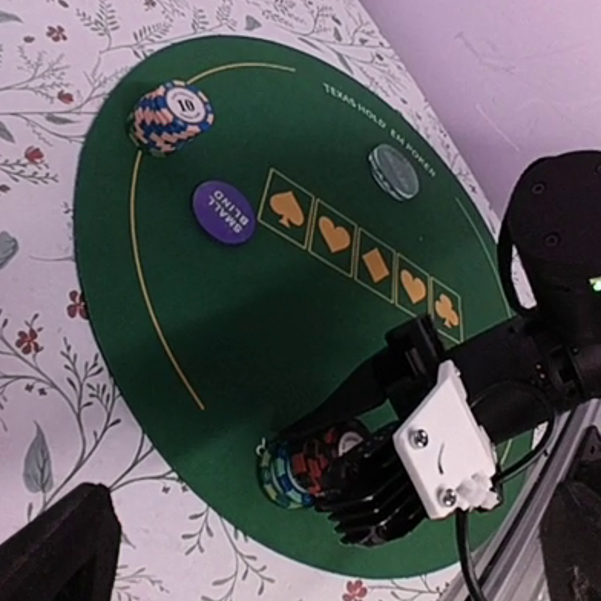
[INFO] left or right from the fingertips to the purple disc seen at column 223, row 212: left
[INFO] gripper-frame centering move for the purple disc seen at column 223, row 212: left 2.8 inches, then down 1.2 inches
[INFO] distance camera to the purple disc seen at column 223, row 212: 13.1 inches
